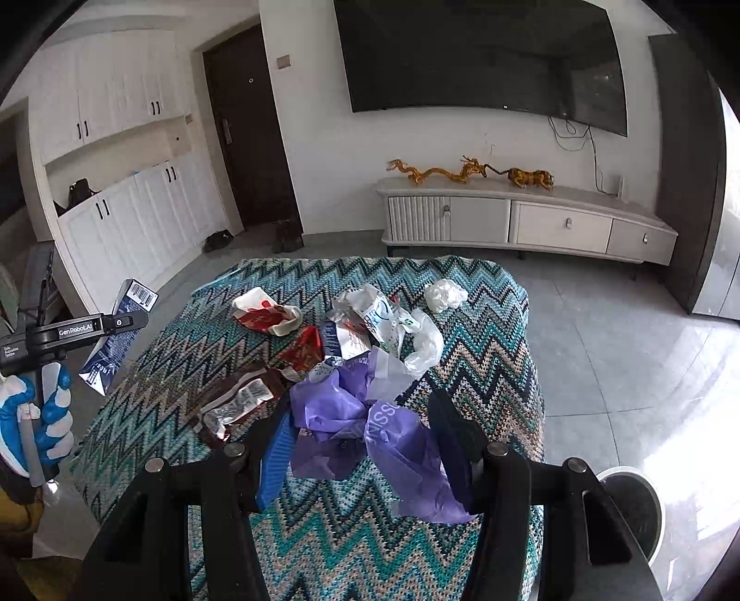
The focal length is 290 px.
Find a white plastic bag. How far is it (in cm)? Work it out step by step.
Location: (440, 295)
Opposite edges: (438, 280), (452, 308)
Apparent size = √((452 - 438)² + (308 - 280)²) = 31 px
True size ≈ 4.3 cm
Distance = focal length × true size / apparent size = 290 × 4.3 / 31 = 40.2 cm
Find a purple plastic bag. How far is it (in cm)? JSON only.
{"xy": [402, 447], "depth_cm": 9.8}
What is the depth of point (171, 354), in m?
0.388
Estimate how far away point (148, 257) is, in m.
1.657
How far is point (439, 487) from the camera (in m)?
0.090
